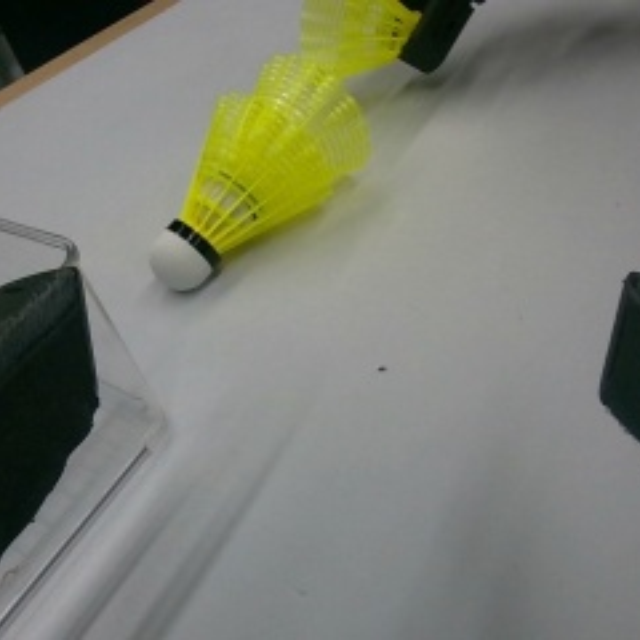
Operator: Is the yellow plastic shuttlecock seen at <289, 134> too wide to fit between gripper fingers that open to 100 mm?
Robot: no
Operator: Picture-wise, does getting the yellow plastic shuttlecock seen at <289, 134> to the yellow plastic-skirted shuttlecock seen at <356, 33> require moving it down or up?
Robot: up
